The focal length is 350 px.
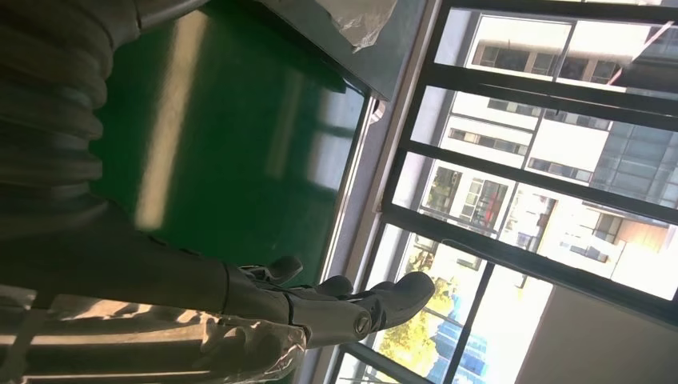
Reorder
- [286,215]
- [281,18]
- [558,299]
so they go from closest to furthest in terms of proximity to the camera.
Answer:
[281,18]
[286,215]
[558,299]

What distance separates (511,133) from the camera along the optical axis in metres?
2.479

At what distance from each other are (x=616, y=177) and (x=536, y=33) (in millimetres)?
1143

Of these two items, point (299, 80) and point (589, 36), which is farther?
point (589, 36)

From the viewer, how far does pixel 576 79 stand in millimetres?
2313

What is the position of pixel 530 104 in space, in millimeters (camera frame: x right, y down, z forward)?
(1345, -644, 2389)

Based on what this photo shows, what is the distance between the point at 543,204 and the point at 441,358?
1.334 metres

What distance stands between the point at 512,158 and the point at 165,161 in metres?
2.561

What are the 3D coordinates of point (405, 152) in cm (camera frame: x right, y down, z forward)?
(51.1, -33.4, 260.4)

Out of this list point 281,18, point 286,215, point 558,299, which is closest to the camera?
point 281,18

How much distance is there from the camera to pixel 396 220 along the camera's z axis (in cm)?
272.8

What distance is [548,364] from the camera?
197.6cm

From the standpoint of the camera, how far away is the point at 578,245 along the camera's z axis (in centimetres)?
221.7

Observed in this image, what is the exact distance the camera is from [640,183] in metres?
2.098

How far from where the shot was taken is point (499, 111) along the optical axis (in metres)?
2.531

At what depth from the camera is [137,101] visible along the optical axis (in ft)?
1.010

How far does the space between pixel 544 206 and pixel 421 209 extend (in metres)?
0.861

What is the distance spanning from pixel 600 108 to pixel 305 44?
2.468 metres

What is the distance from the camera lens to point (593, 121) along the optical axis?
223.0 cm

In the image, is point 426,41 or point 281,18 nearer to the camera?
point 281,18

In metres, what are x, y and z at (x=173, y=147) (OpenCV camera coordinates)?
(-0.170, -0.051, 0.354)

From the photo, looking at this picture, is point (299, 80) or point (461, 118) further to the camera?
point (461, 118)

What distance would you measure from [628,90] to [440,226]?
4.785 feet
